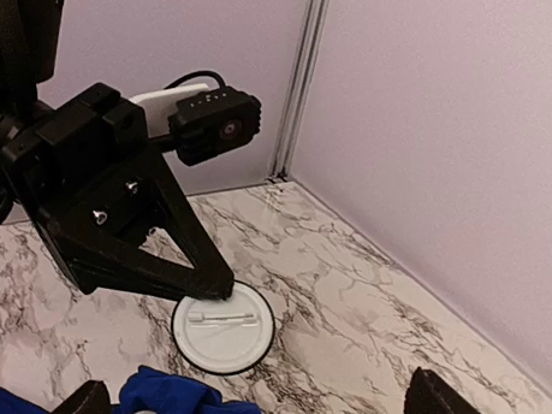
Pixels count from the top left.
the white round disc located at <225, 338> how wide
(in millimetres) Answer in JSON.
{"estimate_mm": 42}

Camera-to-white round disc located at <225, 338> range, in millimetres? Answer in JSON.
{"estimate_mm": 162}

